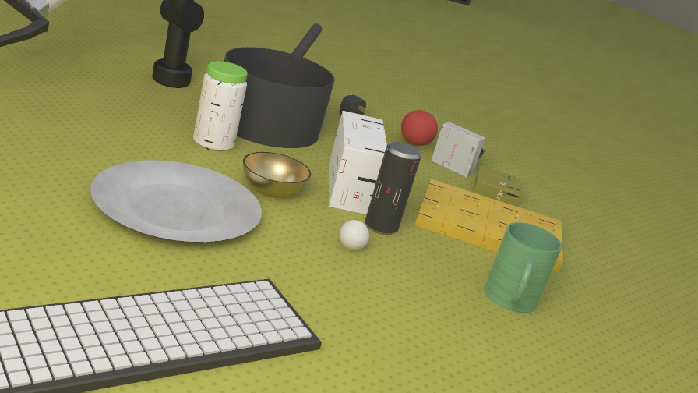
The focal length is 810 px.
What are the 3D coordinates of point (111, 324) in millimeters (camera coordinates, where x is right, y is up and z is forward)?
(-249, -134, 851)

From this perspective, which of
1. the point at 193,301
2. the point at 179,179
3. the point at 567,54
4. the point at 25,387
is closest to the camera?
the point at 25,387

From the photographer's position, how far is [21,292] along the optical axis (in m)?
0.884

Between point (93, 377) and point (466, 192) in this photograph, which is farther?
point (466, 192)

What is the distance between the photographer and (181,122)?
1.420 metres

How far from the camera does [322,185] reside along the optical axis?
132.6cm

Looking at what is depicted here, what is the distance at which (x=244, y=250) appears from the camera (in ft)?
3.547

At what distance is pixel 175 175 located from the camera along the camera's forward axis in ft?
3.955

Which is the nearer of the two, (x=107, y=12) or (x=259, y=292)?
(x=259, y=292)

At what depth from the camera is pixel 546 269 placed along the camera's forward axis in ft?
3.583

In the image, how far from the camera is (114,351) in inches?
31.90

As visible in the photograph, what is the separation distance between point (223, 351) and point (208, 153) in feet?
1.762

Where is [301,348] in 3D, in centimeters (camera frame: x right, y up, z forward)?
(-5.2, -17.0, 90.6)

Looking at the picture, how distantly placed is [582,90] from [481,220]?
1.205m

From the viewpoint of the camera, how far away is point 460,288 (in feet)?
3.726

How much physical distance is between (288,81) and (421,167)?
0.307 m

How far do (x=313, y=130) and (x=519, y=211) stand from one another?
0.388 meters
